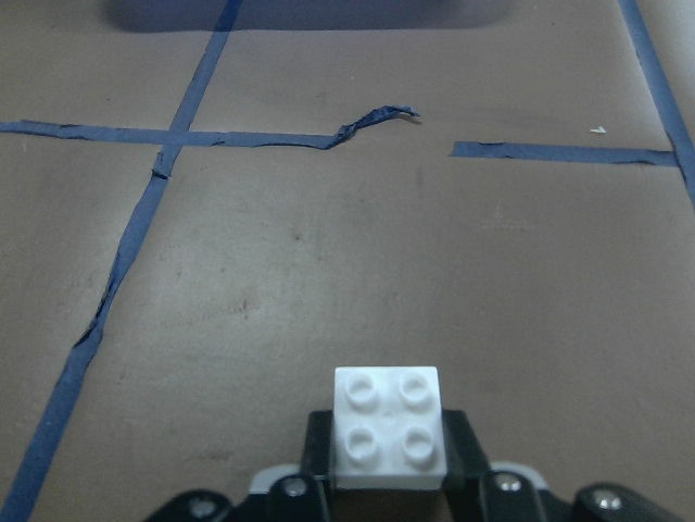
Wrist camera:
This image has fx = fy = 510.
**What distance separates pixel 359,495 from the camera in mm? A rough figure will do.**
155

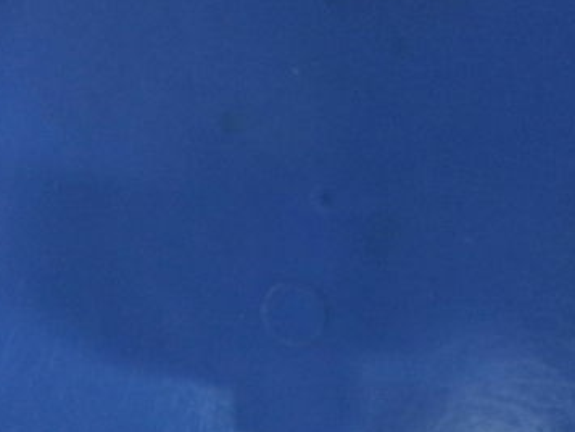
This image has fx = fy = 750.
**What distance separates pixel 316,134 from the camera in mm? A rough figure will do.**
190

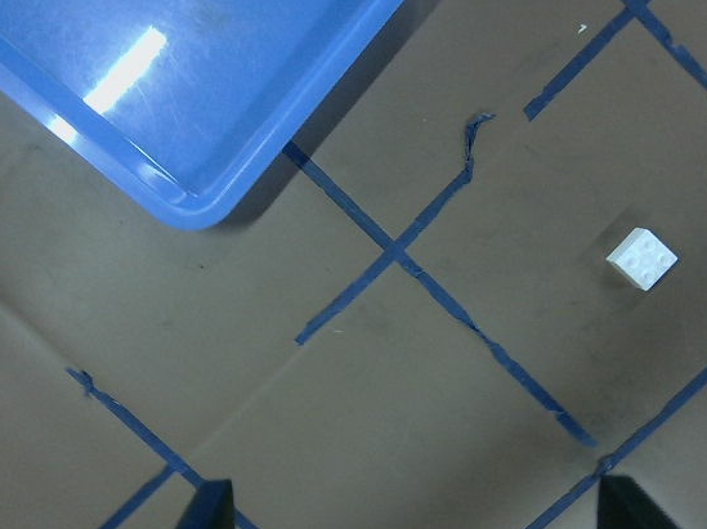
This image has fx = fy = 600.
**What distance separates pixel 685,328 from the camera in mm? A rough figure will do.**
445

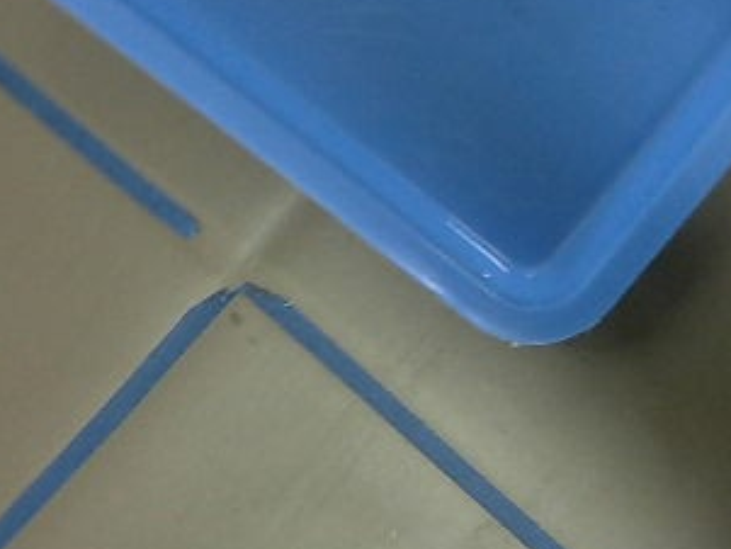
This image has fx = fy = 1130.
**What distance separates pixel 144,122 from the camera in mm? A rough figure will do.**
453

